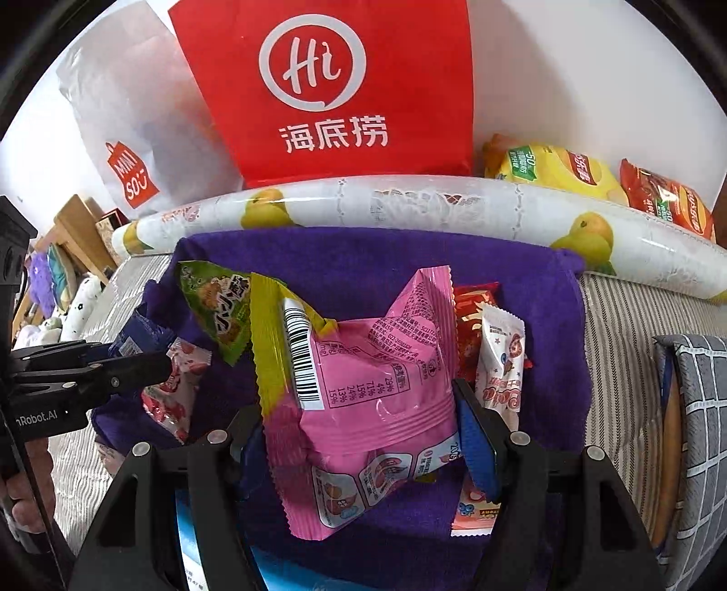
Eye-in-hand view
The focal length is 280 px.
the spot at (491, 463) distance to camera: 0.067 m.
spatial distance the red paper bag @ (328, 86) to the white candy sachet @ (500, 363): 0.213 m.
farther target (the red paper bag @ (328, 86), the white candy sachet @ (500, 363)): The red paper bag.
distance between the fruit-printed white roll @ (409, 203) and the spot at (553, 426): 0.161 m.
the spot at (229, 232) ↔ the spot at (607, 316) distance: 0.333 m.
the fruit-printed white roll @ (409, 203) range from camera: 0.177 m.
nearest pick (the spot at (229, 232), the spot at (540, 298)): The spot at (540, 298).
